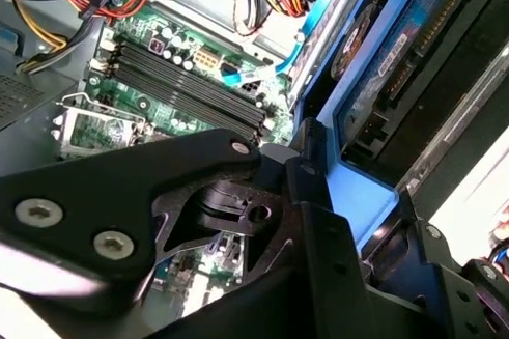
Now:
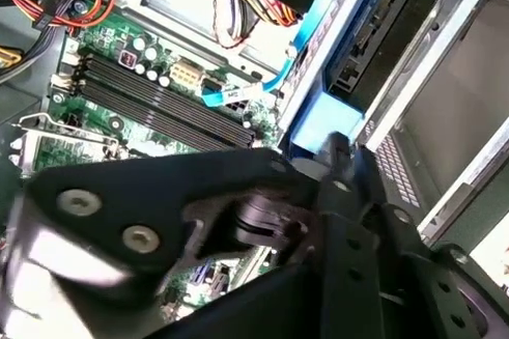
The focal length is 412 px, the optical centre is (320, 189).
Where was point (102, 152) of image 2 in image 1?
[130, 129]
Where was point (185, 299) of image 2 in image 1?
[199, 267]
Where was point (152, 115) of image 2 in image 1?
[176, 96]
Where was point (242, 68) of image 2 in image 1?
[255, 55]
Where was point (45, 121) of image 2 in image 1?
[81, 101]
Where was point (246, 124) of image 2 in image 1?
[258, 104]
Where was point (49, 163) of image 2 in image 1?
[83, 139]
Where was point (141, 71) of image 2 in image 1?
[168, 56]
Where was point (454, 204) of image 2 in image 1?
[434, 157]
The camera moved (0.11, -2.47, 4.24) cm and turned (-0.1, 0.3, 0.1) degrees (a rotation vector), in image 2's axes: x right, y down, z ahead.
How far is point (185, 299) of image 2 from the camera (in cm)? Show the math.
Same point in image 1: (199, 267)
Lens distortion: small
Corrected for the turn = (199, 267) rotated by (0.1, -0.3, -0.1) degrees = (197, 267)
Parallax in y = 267 - 299 = -32 px
Pixels from centre = 267 - 189 = 78 px
Depth = (focal length * move down - pixels from centre * move ahead) / parallax = (412 * (-2.47) - 78 * 4.24) / (-32) = (-1017.64 - 330.72) / (-32) = -1348.36 / (-32) = 42.1 cm
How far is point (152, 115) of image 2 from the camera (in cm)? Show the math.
Same point in image 1: (176, 96)
Lens distortion: small
Corrected for the turn = (176, 96) rotated by (0.1, -0.3, -0.1) degrees = (173, 95)
Parallax in x = 173 - 152 = 21 px
Pixels from centre = 173 - 320 = -147 px
Depth = (focal length * move right - pixels from centre * move ahead) / parallax = (412 * 0.11 - (-147) * 4.24) / 21 = (45.32 - (-623.28)) / 21 = 668.6 / 21 = 31.8 cm
